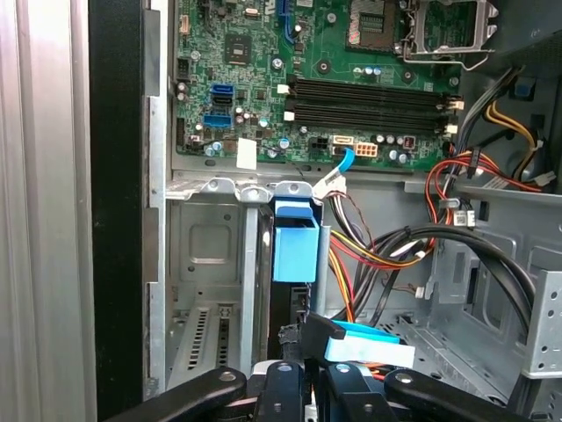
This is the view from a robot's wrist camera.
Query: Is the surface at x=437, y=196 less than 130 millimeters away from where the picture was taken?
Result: no
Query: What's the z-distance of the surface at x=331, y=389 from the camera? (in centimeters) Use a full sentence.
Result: The range from the camera to the surface at x=331, y=389 is 10.1 centimeters.
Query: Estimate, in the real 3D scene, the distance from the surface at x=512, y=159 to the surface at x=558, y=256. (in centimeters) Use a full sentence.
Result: A string stretched from the surface at x=512, y=159 to the surface at x=558, y=256 would measure 16.3 centimeters.
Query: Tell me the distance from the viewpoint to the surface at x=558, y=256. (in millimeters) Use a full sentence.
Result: The surface at x=558, y=256 sits 208 millimeters from the camera.
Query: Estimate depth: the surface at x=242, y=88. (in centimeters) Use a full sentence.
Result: The surface at x=242, y=88 has a depth from the camera of 28.7 centimeters.
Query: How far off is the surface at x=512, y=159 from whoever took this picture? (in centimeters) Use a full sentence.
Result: Looking through the camera, the surface at x=512, y=159 is about 33.8 centimeters away.
